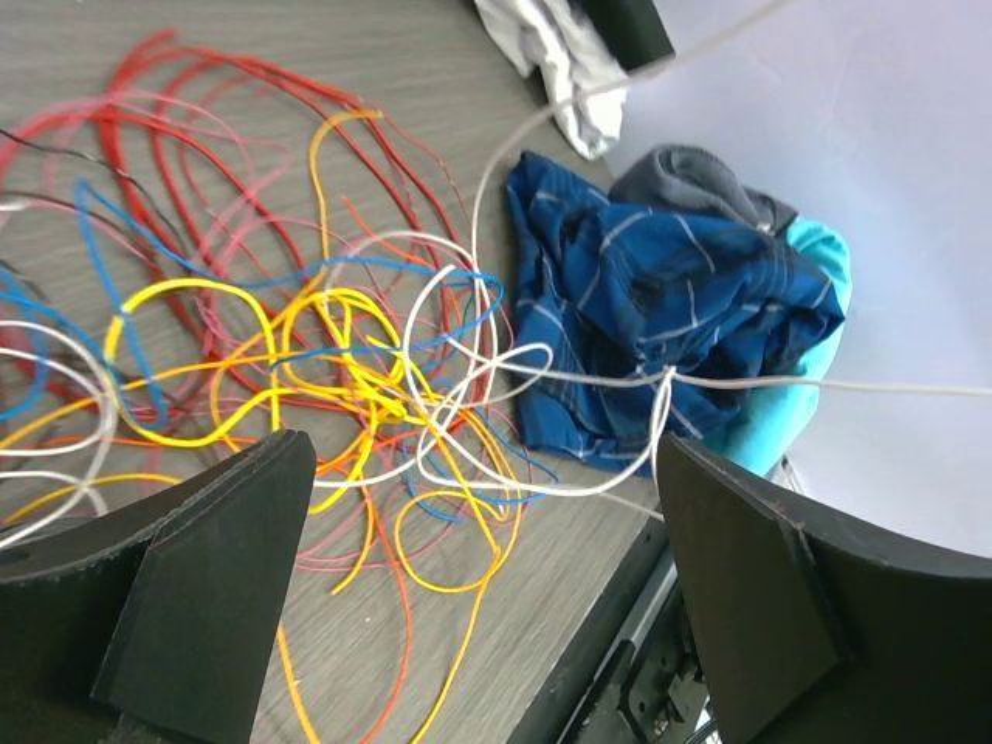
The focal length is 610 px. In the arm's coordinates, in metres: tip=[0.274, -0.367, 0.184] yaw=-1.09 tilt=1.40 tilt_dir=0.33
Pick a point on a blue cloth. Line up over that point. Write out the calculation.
Blue cloth: pixel (631, 290)
Where the gripper would land: (227, 549)
Offset right in the image ~ 0.224 m
Offset up in the image ~ 0.201 m
Image right, in the arm's axes = (cos(yaw), sin(yaw)) = (cos(-1.09), sin(-1.09)) = (0.462, -0.887)
Image up, in the arm's axes = (-sin(yaw), cos(yaw)) = (0.887, 0.462)
Move = offset right * image right + offset up * image up = 0.224 * (0.462, -0.887) + 0.201 * (0.887, 0.462) = (0.282, -0.106) m
Target = tip + move = (0.274, -0.367) + (0.282, -0.106) = (0.556, -0.473) m
Length of the move = sqrt(0.282**2 + (-0.106)**2) = 0.301 m
Lined up before the move (within 0.02 m)? 0.301 >= 0.02, so no
